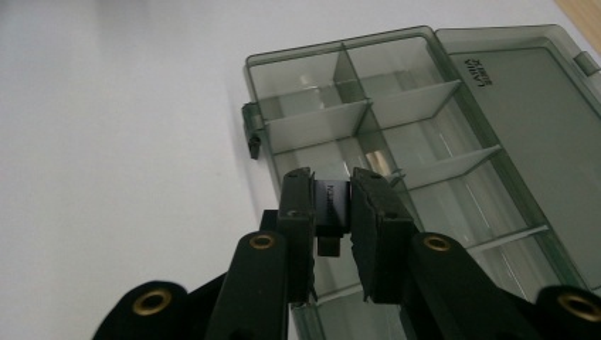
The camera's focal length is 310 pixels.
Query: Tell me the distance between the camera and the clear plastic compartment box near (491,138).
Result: That's 179 millimetres.
